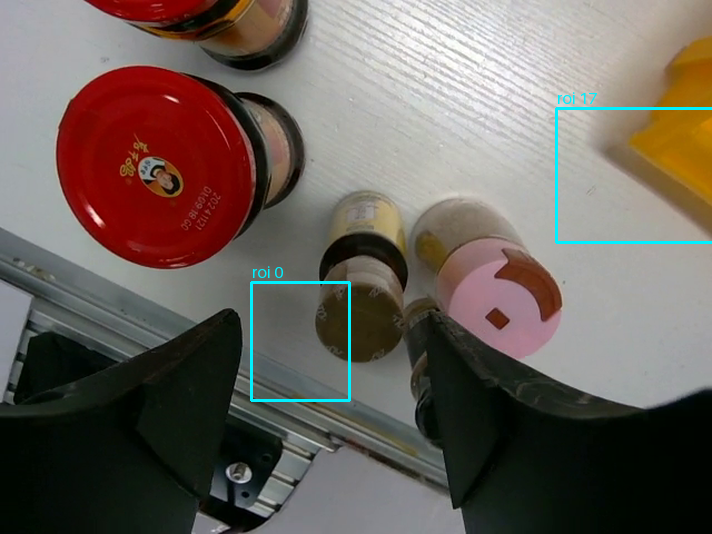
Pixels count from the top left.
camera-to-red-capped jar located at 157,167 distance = 14.1 cm
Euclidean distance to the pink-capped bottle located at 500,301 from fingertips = 7.3 cm
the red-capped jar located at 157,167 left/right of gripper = Left
